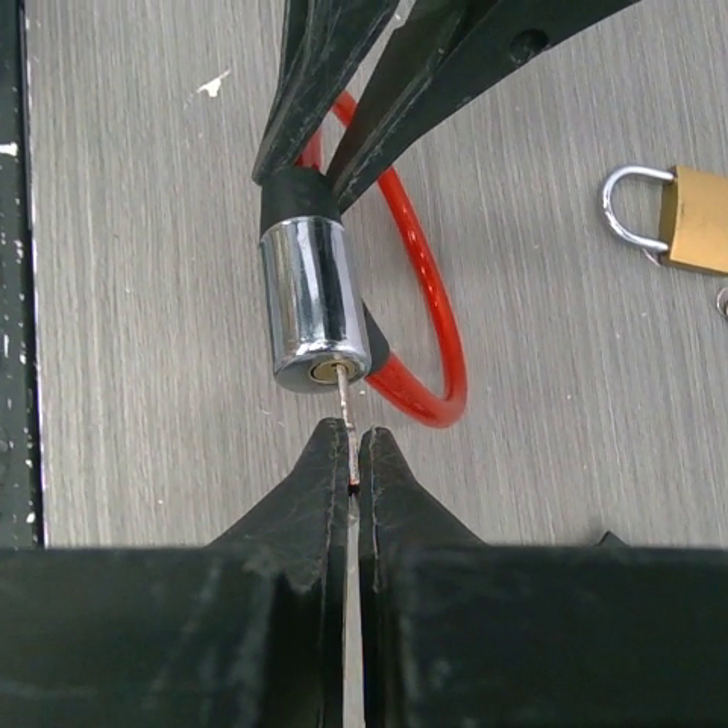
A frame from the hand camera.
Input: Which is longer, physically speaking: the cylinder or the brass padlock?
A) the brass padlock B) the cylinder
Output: A) the brass padlock
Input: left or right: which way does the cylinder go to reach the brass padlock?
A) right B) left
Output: A) right
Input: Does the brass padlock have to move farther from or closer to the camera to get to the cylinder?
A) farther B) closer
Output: B) closer
